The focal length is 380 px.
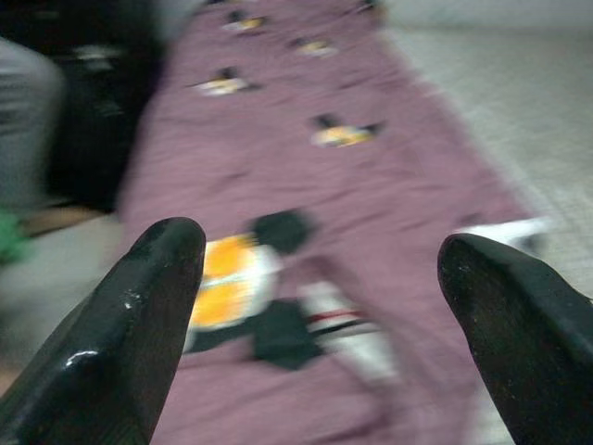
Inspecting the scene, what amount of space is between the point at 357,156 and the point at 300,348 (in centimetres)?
39.9

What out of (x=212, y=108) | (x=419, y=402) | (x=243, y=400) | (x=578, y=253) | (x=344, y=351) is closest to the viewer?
(x=419, y=402)

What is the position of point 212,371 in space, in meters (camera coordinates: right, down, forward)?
(-0.080, 0.141, 0.356)

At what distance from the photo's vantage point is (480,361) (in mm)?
84

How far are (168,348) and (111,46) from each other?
1160mm

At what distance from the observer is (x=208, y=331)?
0.388 meters

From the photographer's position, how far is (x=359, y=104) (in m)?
0.834

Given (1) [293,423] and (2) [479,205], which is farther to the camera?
(2) [479,205]

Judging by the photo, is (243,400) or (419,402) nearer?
(419,402)

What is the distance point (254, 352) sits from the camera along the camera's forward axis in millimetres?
372

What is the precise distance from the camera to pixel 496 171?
2.067 feet

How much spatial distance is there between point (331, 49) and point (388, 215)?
70.2 cm

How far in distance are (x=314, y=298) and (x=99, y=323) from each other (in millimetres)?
360

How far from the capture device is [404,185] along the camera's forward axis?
60.4 centimetres

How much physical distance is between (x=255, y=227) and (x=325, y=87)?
49.9 centimetres

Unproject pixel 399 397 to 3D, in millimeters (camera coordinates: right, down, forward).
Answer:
(81, 138, 296)

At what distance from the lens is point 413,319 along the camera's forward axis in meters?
0.347

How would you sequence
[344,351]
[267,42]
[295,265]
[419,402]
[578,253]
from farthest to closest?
[267,42]
[578,253]
[295,265]
[344,351]
[419,402]

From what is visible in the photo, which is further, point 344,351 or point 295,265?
point 295,265

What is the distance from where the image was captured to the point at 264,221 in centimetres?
53.7

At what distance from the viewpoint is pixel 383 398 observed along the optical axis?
0.326 m

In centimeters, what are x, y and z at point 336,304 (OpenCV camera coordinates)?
(4.1, 8.6, 39.3)

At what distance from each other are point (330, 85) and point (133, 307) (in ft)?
2.961
